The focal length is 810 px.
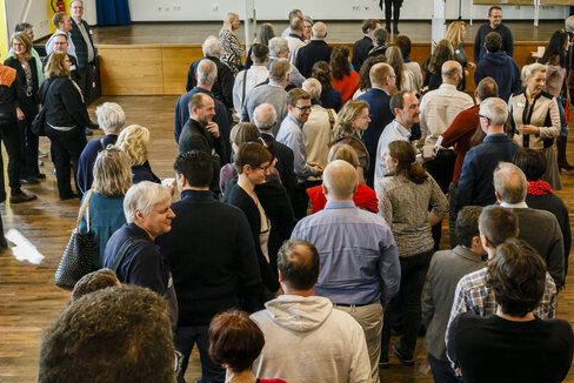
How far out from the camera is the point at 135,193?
3.49 meters

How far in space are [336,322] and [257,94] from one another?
3.57 metres

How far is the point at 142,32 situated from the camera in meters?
14.0

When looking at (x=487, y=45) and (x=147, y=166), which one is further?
(x=487, y=45)

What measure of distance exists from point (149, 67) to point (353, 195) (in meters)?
9.39

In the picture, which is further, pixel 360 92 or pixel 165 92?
pixel 165 92

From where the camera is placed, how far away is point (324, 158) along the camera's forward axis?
5.77 meters

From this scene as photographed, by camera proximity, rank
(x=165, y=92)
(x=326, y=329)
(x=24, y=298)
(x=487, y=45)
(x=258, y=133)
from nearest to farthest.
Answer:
1. (x=326, y=329)
2. (x=258, y=133)
3. (x=24, y=298)
4. (x=487, y=45)
5. (x=165, y=92)

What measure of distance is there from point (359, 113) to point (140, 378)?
4.02 metres

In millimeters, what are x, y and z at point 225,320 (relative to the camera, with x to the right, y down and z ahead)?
(-185, 392, 2537)

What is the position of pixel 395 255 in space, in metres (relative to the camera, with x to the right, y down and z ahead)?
(0.51, 0.30, 3.79)

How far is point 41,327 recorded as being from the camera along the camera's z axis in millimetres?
5640

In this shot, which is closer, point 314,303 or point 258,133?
point 314,303

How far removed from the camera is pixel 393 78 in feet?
19.8

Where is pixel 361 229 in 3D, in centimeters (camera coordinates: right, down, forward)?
(34, 17, 372)

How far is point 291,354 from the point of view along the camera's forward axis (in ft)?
9.55

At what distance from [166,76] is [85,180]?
735 cm

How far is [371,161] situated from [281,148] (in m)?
1.15

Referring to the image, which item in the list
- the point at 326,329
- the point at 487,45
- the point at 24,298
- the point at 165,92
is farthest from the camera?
the point at 165,92

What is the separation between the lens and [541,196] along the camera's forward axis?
13.7 feet

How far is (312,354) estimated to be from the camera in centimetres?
291

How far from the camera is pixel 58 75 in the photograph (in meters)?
7.36

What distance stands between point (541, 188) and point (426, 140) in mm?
1732
